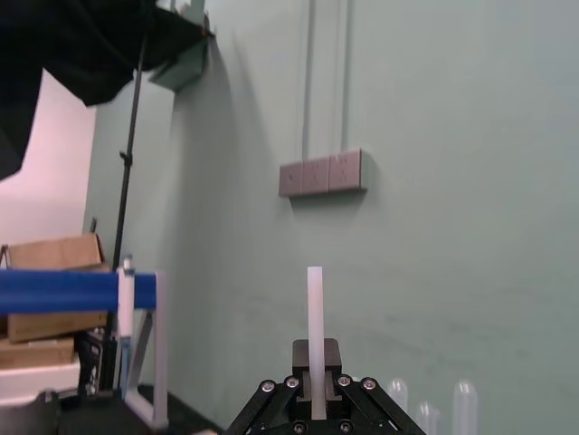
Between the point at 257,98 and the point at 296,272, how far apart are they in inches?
23.12

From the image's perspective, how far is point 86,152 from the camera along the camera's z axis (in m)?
2.435

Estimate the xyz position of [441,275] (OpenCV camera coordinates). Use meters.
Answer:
(0.280, 0.097, 0.669)

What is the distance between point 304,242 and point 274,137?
0.347 meters

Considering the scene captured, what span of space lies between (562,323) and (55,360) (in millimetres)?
1782

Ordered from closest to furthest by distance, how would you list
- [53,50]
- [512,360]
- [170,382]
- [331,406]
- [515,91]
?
[331,406] < [512,360] < [515,91] < [53,50] < [170,382]

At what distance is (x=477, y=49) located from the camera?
0.667 m

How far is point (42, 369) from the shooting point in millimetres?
1458

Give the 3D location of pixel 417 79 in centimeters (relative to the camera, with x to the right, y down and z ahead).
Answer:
(26.3, -30.5, 75.0)

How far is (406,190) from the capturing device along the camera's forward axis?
2.429 ft

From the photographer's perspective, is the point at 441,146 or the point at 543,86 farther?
the point at 441,146

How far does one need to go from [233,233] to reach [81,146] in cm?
186.3

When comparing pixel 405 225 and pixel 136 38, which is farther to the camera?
pixel 136 38

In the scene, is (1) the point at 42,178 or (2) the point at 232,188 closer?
(2) the point at 232,188

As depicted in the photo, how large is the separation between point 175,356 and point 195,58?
117.2cm

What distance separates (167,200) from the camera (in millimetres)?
1529

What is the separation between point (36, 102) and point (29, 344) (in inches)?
40.07

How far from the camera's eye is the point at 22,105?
112.7 cm

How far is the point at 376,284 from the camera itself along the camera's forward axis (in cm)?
76.5

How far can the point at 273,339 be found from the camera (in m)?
0.971

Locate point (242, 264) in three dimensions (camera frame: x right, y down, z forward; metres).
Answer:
(-0.156, 0.127, 1.107)

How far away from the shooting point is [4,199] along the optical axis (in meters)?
2.133

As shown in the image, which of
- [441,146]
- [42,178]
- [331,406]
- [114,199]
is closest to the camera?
[331,406]
